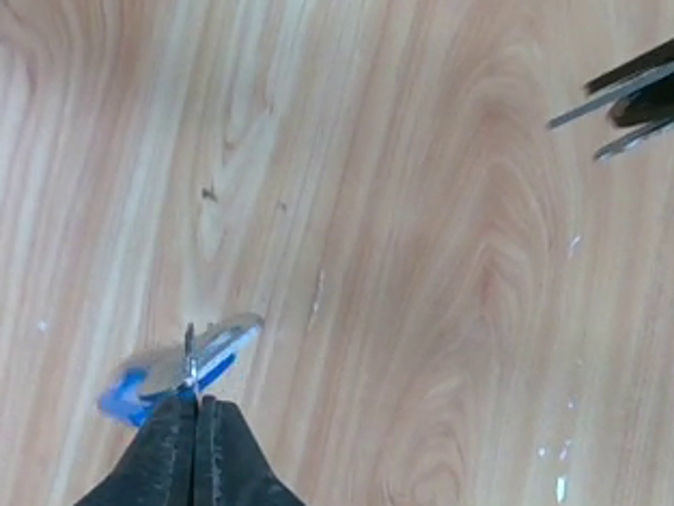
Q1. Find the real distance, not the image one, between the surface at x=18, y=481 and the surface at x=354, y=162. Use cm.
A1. 14.2 cm

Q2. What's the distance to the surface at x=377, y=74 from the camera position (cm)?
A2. 30.3 cm

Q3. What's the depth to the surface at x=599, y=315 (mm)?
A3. 318 mm

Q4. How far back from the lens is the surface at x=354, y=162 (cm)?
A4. 29.7 cm

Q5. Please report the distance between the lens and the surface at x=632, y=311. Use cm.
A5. 32.1 cm

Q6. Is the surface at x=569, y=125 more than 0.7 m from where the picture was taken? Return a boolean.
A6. False

